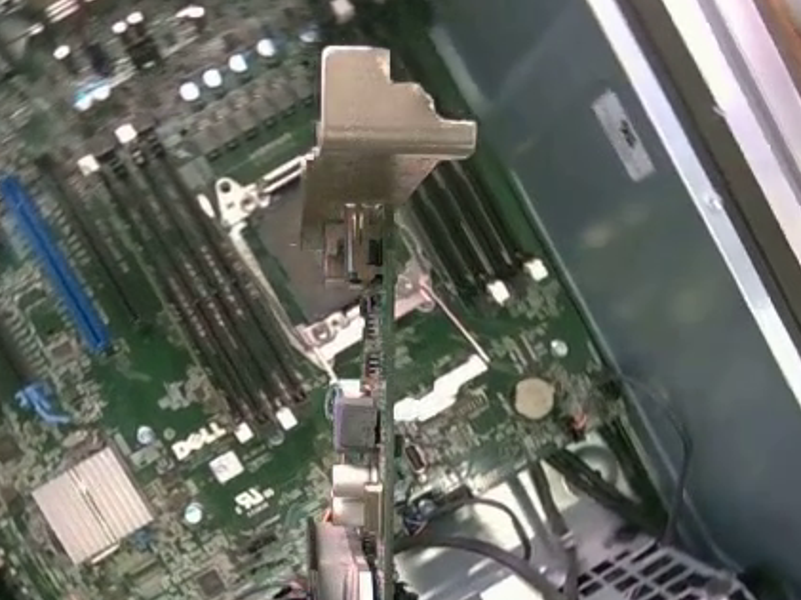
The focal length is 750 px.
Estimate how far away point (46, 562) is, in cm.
36.2
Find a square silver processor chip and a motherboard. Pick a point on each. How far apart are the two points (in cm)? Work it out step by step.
Square silver processor chip: pixel (92, 507), depth: about 35.1 cm
Motherboard: pixel (75, 292), depth: about 34.5 cm
Gap across the image: about 10.0 cm
Depth gap = 35.1 - 34.5 = 0.6 cm
Straight-line distance = sqrt(gap across the image^2 + depth gap^2) = sqrt(10.0^2 + 0.6^2) = 10.0 cm
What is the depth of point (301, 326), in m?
0.36
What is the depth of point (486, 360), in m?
0.31
